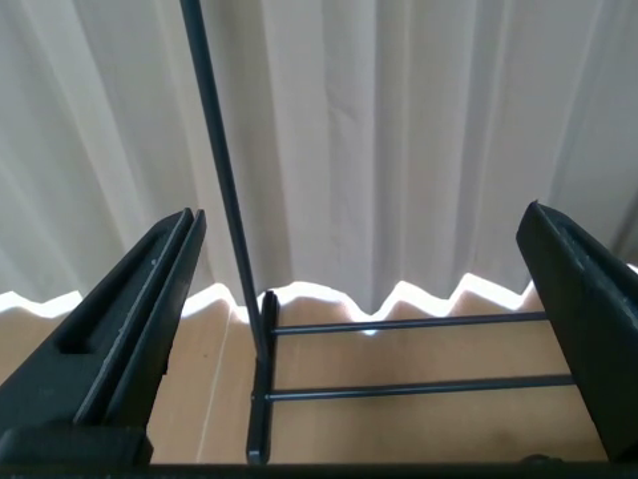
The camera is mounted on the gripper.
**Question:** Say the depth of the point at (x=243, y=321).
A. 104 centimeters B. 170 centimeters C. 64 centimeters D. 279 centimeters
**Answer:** A

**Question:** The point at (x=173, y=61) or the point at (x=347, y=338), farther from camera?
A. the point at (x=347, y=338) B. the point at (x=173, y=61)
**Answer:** A

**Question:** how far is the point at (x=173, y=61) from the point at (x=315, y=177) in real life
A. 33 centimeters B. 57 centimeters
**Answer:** A

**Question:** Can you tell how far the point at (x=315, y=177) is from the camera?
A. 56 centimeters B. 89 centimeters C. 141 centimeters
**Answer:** B

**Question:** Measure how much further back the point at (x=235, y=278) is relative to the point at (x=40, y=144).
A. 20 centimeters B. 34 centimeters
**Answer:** A

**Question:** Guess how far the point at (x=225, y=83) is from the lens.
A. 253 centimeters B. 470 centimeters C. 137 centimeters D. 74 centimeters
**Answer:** D

